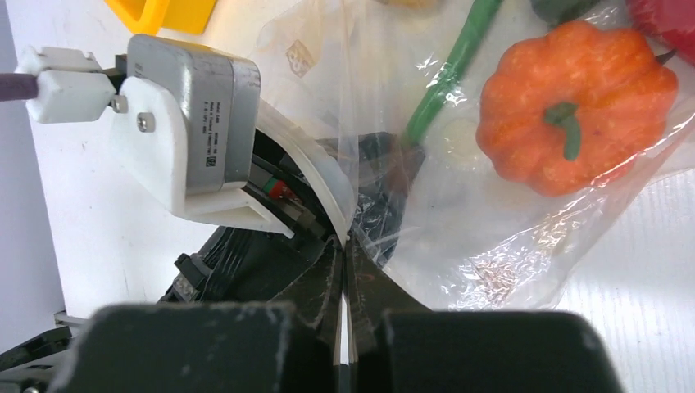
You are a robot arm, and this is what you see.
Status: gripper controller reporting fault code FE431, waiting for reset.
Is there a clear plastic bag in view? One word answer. Yes
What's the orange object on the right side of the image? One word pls Pumpkin
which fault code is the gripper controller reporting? The gripper controller is reporting fault code FE431.
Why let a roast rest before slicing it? Resting lets the juices redistribute so the meat loses less of them when it's cut.
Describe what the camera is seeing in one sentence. A black robot gripper and a white mount holding a silver camera are over a white surface, next to a clear plastic bag with an orange pumpkin and other colorful produce-like items.
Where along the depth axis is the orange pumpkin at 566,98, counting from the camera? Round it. Approx. 0.18 metres
